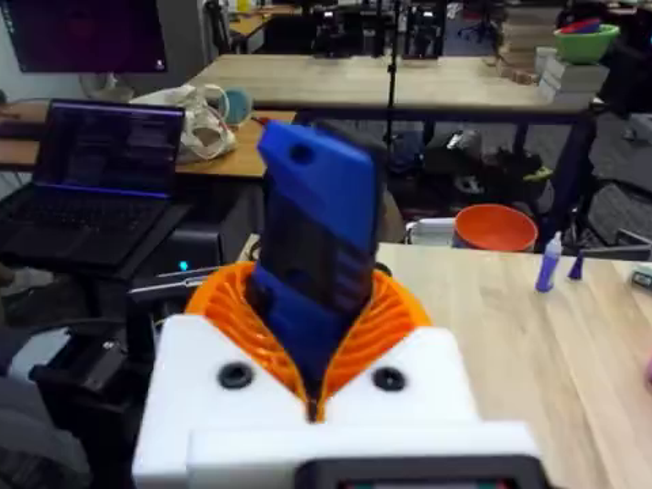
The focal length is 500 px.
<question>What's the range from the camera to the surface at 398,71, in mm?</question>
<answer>2583 mm</answer>
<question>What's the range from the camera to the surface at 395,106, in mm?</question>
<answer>2175 mm</answer>
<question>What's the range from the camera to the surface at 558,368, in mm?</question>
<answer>660 mm</answer>
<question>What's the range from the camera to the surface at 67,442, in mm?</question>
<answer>396 mm</answer>
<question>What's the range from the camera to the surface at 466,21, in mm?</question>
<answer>4968 mm</answer>
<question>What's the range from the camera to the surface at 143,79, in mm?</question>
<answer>2170 mm</answer>
